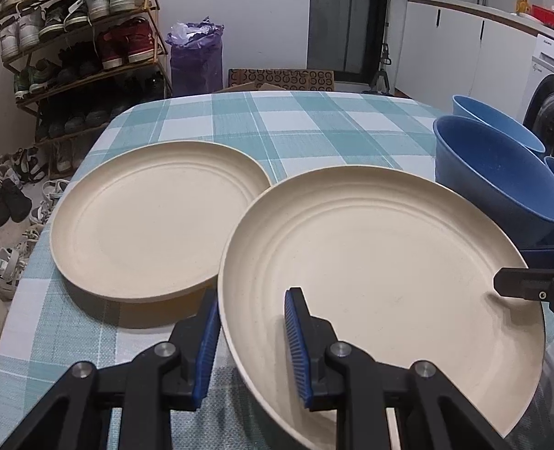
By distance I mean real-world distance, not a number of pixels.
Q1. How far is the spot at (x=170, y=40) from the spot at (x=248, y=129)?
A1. 698 mm

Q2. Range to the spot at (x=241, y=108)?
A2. 434 mm

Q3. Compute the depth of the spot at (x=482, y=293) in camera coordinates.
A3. 151 mm

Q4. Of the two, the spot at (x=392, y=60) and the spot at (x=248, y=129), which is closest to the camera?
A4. the spot at (x=248, y=129)

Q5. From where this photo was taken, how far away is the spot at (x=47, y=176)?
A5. 1011 mm

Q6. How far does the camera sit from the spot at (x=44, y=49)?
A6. 717 mm

